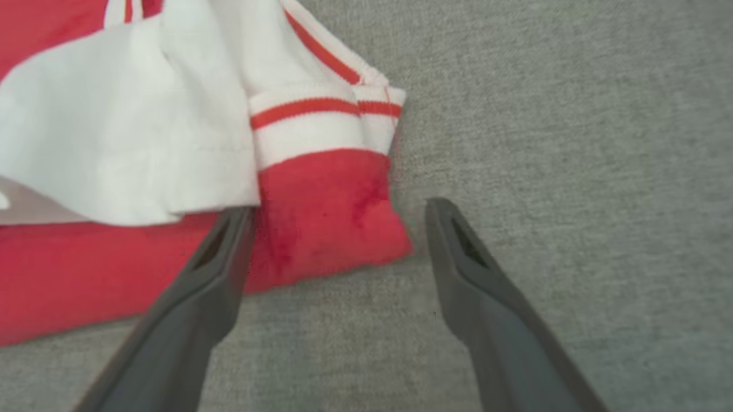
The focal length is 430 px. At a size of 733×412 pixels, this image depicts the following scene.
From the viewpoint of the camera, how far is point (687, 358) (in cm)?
9.4

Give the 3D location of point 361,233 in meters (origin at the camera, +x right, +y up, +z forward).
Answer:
(-0.001, -0.007, 0.103)

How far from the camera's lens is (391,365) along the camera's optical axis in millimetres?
102

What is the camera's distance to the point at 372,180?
105mm

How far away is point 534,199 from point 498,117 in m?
0.023

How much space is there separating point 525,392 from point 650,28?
4.00 inches

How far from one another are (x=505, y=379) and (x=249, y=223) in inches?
2.39

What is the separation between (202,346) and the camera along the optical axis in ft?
0.245

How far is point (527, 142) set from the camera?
11.1 cm

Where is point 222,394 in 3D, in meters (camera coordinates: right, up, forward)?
(-0.035, -0.046, 0.105)

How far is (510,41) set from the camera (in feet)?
0.394

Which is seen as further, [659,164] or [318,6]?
[318,6]

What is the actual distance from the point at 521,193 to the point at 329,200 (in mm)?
46

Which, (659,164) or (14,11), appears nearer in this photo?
(659,164)

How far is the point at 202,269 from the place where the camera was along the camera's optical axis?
0.266 ft

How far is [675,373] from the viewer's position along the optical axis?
9.4 centimetres

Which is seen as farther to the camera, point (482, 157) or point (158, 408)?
point (482, 157)
